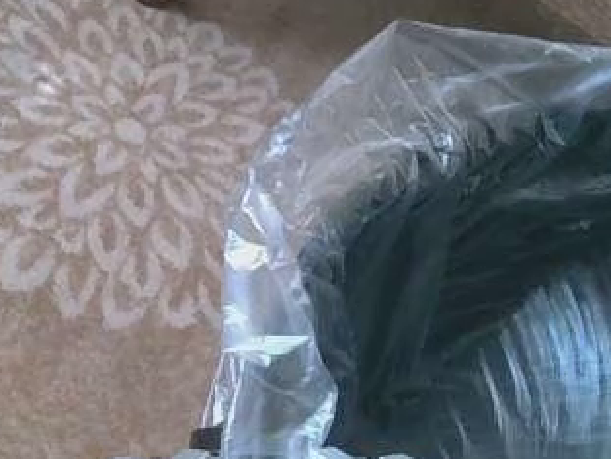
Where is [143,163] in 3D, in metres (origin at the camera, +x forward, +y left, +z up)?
(0.726, 0.155, 0.063)

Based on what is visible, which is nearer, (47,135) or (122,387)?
(122,387)

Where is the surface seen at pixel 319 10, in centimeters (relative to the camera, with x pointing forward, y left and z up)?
(104.5, -1.6, 29.0)

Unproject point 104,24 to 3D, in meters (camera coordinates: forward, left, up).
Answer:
(0.815, 0.216, 0.220)

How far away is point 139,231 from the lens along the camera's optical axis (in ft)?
2.22

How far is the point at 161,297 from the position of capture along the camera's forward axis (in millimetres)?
646

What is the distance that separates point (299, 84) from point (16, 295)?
465mm

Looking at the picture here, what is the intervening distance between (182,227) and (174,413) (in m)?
0.19

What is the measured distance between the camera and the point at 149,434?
567 millimetres

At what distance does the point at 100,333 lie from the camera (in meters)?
0.60

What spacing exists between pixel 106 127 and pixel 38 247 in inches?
6.49

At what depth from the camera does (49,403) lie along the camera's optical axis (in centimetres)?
54.1

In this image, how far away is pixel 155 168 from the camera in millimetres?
730

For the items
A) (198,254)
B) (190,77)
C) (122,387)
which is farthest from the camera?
(190,77)

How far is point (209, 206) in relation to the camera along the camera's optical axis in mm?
737

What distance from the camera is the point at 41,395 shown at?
541mm

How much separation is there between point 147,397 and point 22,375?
98 millimetres

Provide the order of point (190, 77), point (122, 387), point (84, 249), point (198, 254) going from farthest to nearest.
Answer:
point (190, 77)
point (198, 254)
point (84, 249)
point (122, 387)

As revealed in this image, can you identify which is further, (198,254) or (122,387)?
(198,254)

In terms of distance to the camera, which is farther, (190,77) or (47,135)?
(190,77)

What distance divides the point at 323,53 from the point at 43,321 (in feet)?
1.81

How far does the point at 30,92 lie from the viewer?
706mm

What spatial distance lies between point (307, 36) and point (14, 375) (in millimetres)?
616
